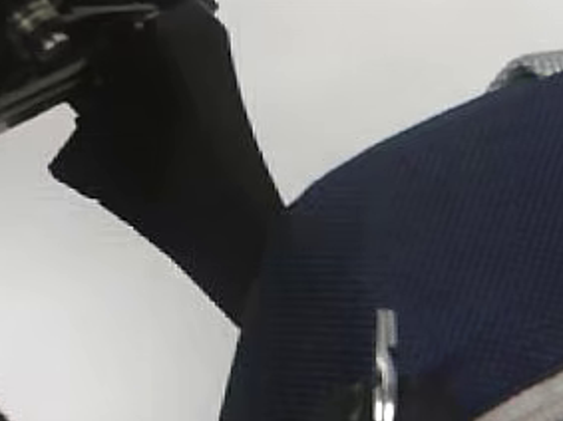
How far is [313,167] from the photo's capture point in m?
0.50

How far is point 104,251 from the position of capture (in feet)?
1.56

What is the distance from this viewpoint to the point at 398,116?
0.52 m

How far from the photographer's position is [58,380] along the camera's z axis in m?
0.43

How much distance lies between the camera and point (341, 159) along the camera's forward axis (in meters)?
0.51

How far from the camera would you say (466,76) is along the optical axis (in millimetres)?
541

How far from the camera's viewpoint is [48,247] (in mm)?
478

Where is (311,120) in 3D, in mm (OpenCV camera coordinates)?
(16, -48, 524)

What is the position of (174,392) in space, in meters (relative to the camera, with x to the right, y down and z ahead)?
(-0.045, 0.078, 0.422)

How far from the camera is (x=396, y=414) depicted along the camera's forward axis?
104 millimetres

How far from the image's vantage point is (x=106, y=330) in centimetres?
44.5

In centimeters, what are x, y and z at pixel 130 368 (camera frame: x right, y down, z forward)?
(-6.5, 6.9, 43.2)
